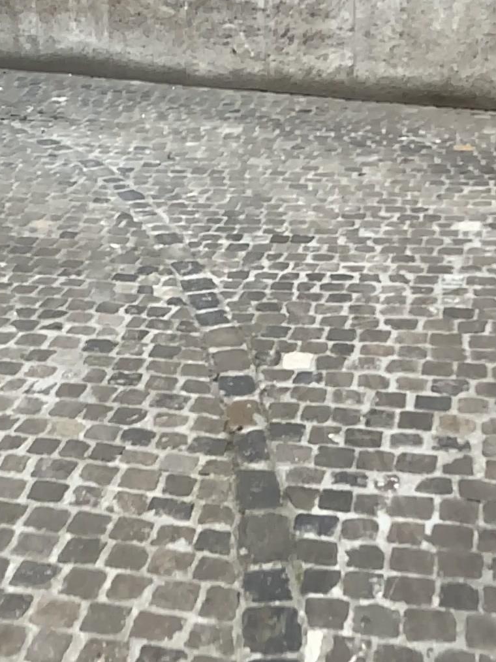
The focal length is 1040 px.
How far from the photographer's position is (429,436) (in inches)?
109

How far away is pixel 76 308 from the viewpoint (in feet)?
11.8

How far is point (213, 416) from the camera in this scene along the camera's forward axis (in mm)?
2915

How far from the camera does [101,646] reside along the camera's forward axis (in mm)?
2072

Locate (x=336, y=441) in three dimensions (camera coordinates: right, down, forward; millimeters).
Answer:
(236, 295, 2778)

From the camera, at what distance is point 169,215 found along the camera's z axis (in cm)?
448

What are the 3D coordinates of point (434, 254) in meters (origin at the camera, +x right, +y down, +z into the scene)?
(0.71, -0.29, 3.99)

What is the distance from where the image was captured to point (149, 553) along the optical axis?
2.36 m

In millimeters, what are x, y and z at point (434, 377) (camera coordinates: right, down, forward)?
(547, 137, 3068)

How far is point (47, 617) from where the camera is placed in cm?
215

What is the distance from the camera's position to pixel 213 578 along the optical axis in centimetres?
227

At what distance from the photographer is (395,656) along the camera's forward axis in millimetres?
2030
